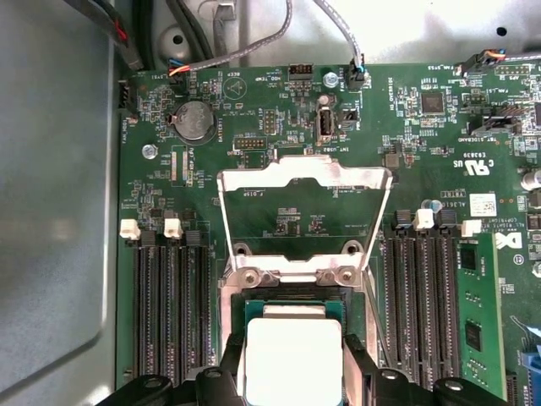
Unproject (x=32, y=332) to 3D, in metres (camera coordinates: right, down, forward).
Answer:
(-0.081, 0.043, 0.113)

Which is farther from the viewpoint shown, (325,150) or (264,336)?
(325,150)

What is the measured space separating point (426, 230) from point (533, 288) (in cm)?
6.4

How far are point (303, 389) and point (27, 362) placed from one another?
9.8 cm

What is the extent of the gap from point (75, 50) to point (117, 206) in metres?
0.073

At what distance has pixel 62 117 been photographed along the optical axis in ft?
0.432

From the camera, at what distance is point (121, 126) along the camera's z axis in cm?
17.5

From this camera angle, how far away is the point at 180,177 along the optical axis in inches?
6.77

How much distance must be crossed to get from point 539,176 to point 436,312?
0.082m

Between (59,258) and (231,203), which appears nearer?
(59,258)

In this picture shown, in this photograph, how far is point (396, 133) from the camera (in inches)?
6.74

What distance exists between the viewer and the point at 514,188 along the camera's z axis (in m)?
0.168

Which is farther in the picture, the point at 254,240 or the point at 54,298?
the point at 254,240

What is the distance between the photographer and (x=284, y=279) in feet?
0.532

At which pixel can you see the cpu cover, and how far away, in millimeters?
(305, 172), 157 millimeters

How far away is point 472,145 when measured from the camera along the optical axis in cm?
17.0

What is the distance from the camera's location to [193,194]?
6.73 inches

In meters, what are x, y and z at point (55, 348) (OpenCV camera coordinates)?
(-0.080, 0.053, 0.124)
